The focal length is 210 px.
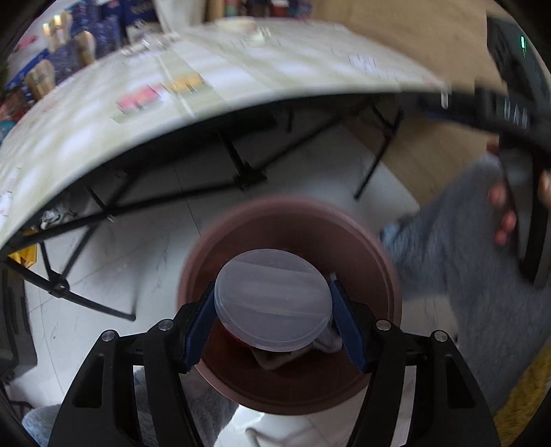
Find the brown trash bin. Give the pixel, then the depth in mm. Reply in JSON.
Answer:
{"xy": [382, 275], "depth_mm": 247}

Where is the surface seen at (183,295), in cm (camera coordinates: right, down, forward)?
(-9.5, 7.0, 20.0)

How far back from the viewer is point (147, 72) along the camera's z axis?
14.9 cm

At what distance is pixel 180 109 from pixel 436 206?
35.1 centimetres

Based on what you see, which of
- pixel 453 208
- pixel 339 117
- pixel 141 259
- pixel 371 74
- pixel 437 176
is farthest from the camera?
pixel 437 176

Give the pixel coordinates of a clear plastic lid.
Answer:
[273,300]

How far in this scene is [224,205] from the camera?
663mm

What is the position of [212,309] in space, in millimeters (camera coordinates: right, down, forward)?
(-31, 42, 101)

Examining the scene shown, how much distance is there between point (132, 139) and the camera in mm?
93

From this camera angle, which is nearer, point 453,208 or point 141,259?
point 453,208

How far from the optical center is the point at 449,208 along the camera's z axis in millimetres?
224

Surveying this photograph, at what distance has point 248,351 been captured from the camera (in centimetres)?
30.4

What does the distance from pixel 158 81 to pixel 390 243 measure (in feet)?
1.371

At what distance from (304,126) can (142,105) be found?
0.916 meters

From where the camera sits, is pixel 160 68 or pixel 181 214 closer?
pixel 160 68

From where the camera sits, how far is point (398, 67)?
0.241m

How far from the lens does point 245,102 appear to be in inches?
4.52

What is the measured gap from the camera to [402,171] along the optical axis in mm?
748

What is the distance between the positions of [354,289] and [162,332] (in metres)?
0.302
